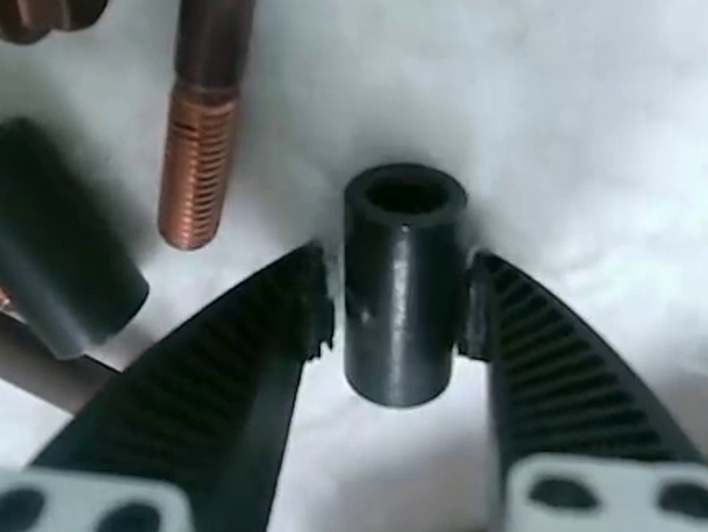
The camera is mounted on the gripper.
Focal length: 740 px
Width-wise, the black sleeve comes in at 0.7 in.
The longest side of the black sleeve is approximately 1.6 in.
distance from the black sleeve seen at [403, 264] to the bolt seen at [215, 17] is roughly 1.7 in
